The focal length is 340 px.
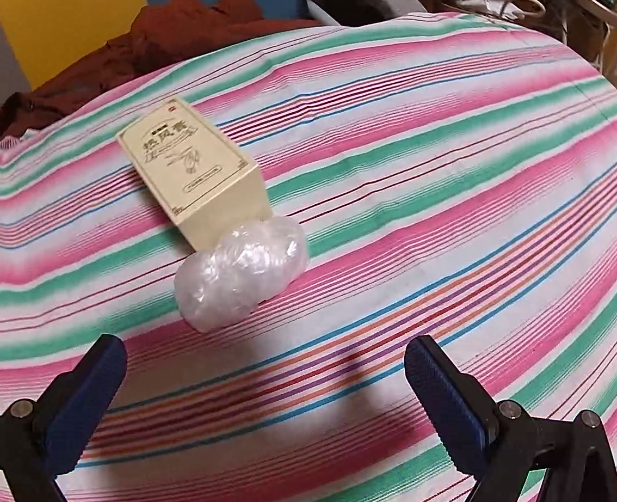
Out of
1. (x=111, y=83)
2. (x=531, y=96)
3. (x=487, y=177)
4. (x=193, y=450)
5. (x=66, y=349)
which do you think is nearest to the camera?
(x=193, y=450)

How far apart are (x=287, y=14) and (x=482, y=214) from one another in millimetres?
758

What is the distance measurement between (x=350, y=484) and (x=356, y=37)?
348 mm

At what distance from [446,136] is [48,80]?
90.0 cm

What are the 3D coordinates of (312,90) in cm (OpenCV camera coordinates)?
(0.6, -13.1, 25.3)

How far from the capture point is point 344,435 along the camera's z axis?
14.4cm

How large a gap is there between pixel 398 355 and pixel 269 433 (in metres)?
0.07

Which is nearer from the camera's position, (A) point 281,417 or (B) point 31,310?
(A) point 281,417

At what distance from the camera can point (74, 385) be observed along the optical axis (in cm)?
6.8

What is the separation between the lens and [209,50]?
0.29 metres

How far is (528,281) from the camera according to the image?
6.82 inches

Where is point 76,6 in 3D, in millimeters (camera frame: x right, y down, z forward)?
(-512, -566, 473)

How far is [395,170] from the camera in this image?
0.21m

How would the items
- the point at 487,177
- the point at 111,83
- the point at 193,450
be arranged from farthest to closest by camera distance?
the point at 111,83 → the point at 487,177 → the point at 193,450

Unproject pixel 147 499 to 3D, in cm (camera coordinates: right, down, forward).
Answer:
(-7.9, 13.3, 12.5)

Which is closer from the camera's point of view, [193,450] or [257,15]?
[193,450]

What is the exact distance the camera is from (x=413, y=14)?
0.989 feet

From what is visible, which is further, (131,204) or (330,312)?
(131,204)

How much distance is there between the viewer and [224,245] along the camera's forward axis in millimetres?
155

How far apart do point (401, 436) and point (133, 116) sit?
1.040ft

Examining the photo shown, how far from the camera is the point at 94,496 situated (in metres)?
0.12

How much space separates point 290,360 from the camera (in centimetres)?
16.4

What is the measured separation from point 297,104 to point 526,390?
0.25 m
